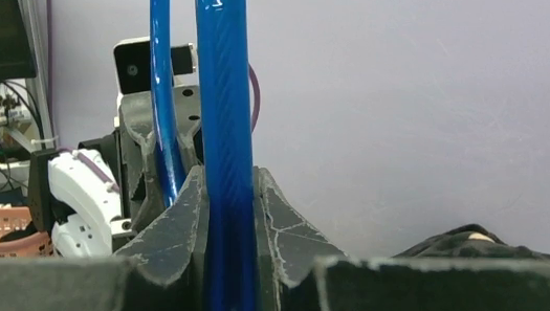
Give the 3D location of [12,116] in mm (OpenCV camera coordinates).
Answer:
(-2243, -328, 3672)

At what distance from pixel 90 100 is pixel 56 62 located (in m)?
0.090

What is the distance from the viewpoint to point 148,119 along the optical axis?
0.294 meters

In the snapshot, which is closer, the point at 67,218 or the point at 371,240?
the point at 67,218

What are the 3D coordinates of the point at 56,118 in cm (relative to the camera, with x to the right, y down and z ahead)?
(-39.7, -6.6, 78.7)

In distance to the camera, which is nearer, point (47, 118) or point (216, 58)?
point (216, 58)

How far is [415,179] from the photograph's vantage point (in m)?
0.793

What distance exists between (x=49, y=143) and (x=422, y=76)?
650mm

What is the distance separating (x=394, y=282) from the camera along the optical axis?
0.035 metres

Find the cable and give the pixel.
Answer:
[222, 81]

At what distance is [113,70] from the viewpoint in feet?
2.484

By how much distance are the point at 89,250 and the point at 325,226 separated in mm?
416

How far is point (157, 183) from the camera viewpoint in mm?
230

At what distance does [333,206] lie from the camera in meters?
0.815

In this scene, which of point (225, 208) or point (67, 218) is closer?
point (225, 208)

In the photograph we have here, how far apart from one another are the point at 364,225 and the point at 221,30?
0.748 meters

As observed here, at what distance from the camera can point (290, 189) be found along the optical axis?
2.657ft

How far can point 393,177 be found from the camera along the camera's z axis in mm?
795
